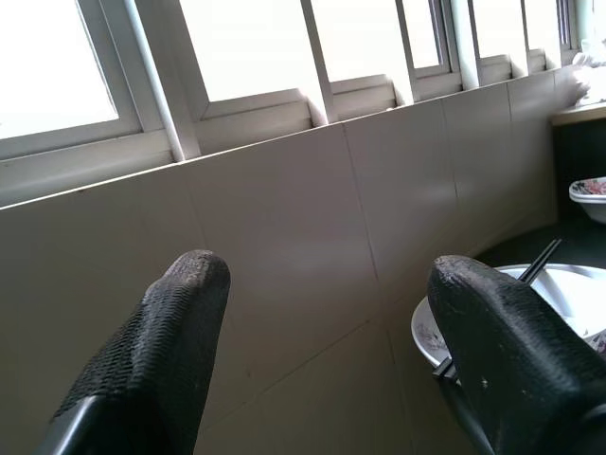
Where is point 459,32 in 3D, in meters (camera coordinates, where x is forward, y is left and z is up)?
(0.693, -0.285, 0.356)

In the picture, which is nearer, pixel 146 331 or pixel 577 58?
pixel 146 331

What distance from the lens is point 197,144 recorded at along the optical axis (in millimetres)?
392

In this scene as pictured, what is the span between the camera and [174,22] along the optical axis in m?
0.40

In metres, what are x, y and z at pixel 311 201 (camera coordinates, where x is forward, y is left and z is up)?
(0.413, -0.009, 0.028)

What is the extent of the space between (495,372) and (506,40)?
3.081ft

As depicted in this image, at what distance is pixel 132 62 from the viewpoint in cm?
37.6

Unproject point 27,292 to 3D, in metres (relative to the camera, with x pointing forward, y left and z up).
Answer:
(0.268, 0.193, -0.045)

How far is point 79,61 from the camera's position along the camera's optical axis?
1.187ft

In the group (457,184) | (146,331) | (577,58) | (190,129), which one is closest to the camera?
(146,331)

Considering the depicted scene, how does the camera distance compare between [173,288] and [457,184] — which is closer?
[173,288]

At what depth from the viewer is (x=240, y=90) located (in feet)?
1.51

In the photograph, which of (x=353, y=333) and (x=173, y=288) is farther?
(x=353, y=333)

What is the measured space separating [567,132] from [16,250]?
89.2 centimetres

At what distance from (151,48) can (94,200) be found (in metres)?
0.16

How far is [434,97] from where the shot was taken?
669mm

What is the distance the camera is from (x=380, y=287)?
0.48 meters

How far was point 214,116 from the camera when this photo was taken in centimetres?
43.2

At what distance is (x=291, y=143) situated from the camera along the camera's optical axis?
1.286ft

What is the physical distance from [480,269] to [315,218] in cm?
33.4

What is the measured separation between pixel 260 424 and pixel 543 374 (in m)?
0.38

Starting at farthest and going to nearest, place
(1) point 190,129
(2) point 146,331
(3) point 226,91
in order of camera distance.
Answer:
1. (3) point 226,91
2. (1) point 190,129
3. (2) point 146,331

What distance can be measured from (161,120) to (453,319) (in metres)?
0.38
